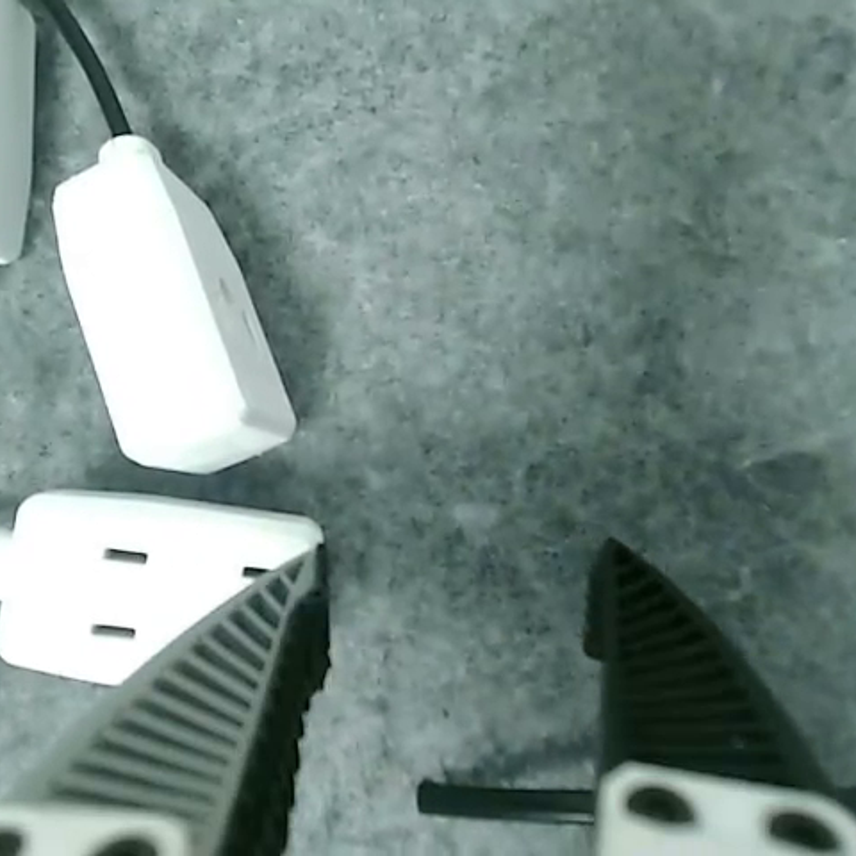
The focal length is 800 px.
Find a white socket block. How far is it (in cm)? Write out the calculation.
Location: (197, 400)
Edges: (103, 148), (221, 468)
Size in the image = √((221 − 103)² + (468 − 148)²) = 341 px
True size ≈ 5.5 cm
Depth = focal length × true size / size in the image = 800 × 5.5 / 341 = 12.9 cm
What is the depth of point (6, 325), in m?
0.154
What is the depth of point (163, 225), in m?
0.125
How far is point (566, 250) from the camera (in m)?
0.152
